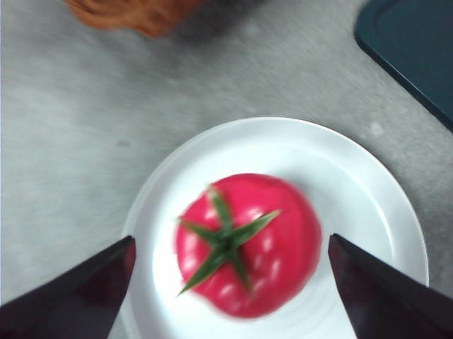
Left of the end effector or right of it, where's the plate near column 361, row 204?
right
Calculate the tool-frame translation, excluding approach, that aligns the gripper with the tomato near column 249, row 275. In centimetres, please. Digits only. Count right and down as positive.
[0.7, 2.9]
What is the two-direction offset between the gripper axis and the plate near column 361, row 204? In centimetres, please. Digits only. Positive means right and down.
[8.2, 2.4]
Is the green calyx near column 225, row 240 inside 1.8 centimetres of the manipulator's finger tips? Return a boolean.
False
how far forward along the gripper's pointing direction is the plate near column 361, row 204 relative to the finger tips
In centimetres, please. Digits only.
7.9
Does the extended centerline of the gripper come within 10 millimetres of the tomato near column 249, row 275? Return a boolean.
False
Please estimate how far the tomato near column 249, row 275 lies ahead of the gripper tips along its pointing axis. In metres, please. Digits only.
0.018
